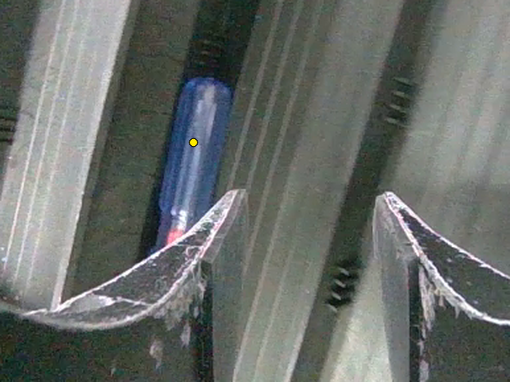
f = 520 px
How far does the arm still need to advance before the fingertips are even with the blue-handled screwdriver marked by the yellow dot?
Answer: approximately 56 millimetres
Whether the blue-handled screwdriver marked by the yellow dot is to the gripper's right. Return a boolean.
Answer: false
